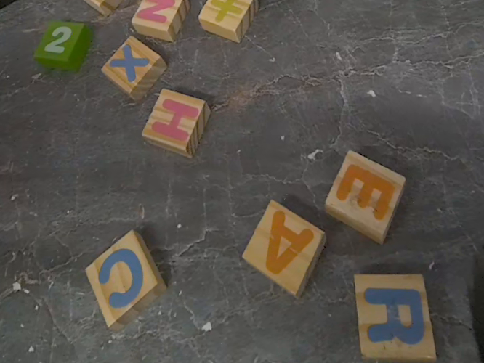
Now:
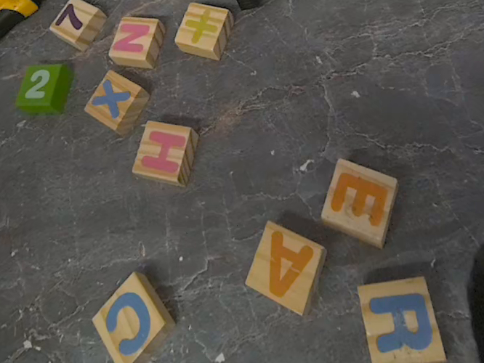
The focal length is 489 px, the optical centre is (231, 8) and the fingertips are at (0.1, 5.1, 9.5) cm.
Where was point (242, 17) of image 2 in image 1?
[267, 4]
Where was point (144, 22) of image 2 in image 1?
out of view
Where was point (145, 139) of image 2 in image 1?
[158, 105]
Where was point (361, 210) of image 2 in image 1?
[366, 203]
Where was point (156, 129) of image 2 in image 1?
[170, 98]
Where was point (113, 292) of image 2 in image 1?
[108, 247]
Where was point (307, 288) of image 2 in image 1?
[304, 270]
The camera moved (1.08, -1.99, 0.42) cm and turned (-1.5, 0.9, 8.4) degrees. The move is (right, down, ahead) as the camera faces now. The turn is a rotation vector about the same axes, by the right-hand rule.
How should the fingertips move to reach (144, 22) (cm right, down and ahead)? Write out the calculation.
In image 1: out of view, so can't triangulate
Estimated depth ≈ 34.2 cm
Right of the camera = (x - centre x) · depth / focal length = (144 - 231) · 34.2 / 489 = -6.1 cm
Down from the camera = (y - centre y) · depth / focal length = (22 - 8) · 34.2 / 489 = 1.0 cm
Offset = (right, down, depth) - fingertips = (-6.1, 1.0, 34.2) - (0.1, 5.1, 9.5) = (-6.2, -4.1, 24.7) cm
Would the fingertips close on that exact spot? no
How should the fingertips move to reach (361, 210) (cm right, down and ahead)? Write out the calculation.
In image 1: (366, 203)
Lens distortion: small
Corrected for the turn = (366, 203) rotated by (1.5, -0.9, -8.4) degrees = (382, 167)
Shift in y = 167 - 210 = -43 px
Pixels from centre = 167 - 8 = 159 px
Depth = (focal length · move down - pixels from centre · move ahead) / shift = (489 · (-1.99) - 159 · 0.42) / (-43) = (-973.11 - 66.78) / (-43) = -1039.89 / (-43) = 24.2 cm
Right of the camera ≈ 6.4 cm
Down from the camera ≈ 9.4 cm
Offset = (right, down, depth) - fingertips = (6.4, 9.4, 24.2) - (0.1, 5.1, 9.5) = (6.3, 4.3, 14.7) cm
Would the fingertips close on that exact spot? no
